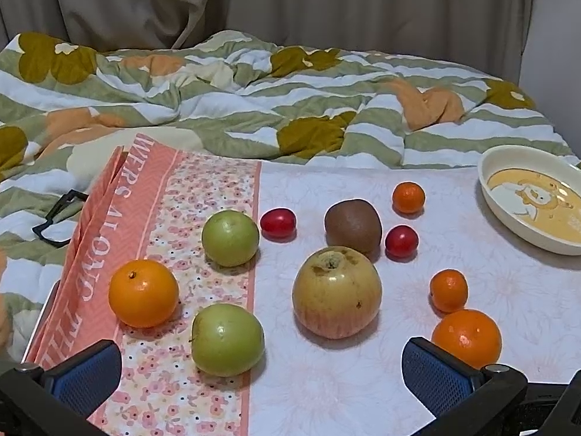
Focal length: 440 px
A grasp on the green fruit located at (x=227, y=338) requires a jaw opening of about 5 cm.
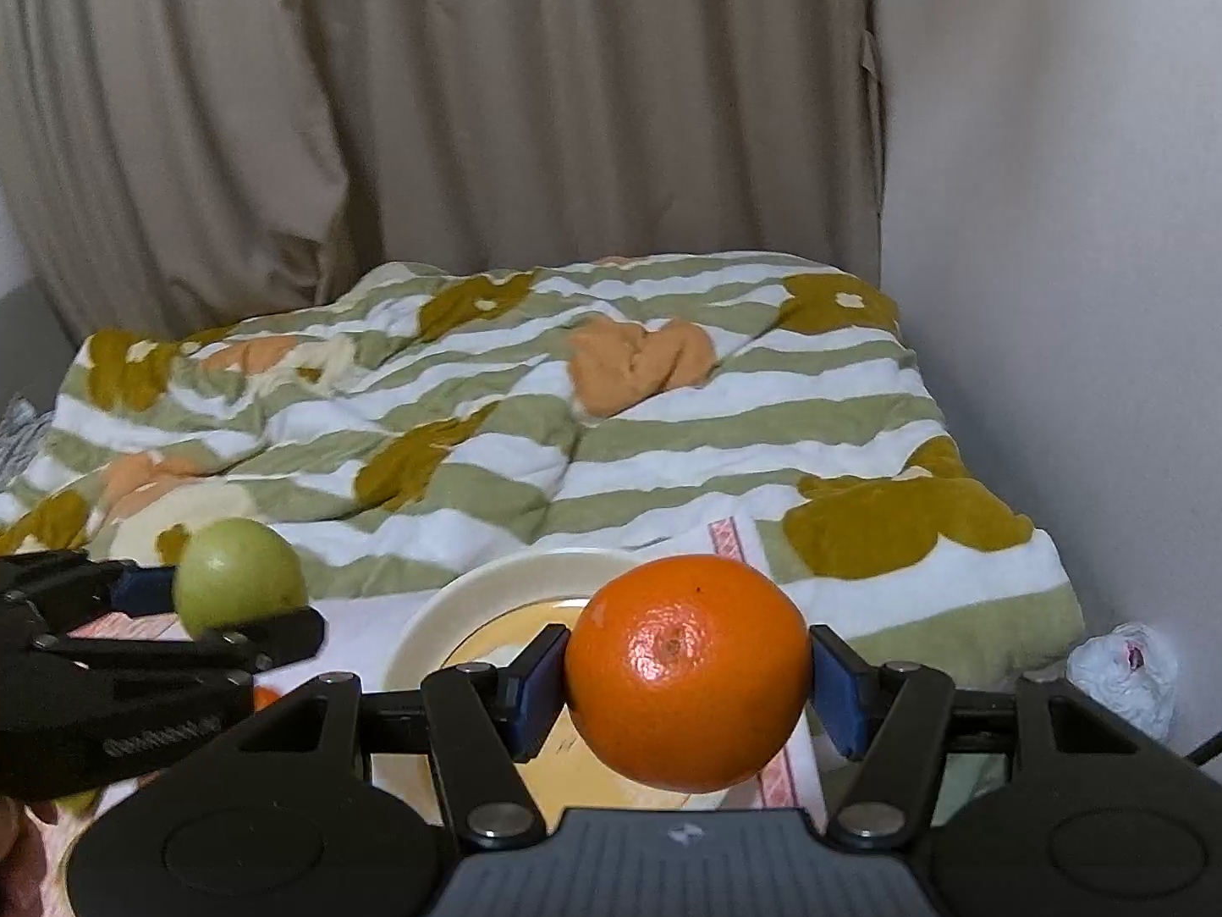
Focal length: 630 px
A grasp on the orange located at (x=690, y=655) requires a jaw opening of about 5 cm.
